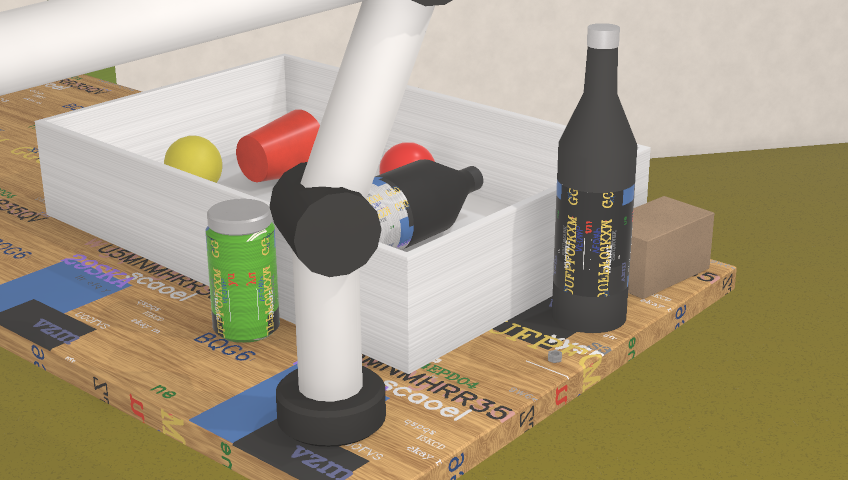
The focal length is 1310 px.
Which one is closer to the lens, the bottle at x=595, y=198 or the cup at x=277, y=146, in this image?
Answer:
bottle
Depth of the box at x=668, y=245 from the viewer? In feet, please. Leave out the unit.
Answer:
4.5
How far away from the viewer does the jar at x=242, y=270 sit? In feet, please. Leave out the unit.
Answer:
4.1
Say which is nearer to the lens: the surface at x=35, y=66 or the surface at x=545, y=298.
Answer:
surface at x=35, y=66
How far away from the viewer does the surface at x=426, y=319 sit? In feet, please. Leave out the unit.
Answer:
4.0
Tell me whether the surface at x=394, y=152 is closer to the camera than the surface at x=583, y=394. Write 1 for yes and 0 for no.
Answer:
1
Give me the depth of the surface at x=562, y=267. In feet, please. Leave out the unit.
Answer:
4.2
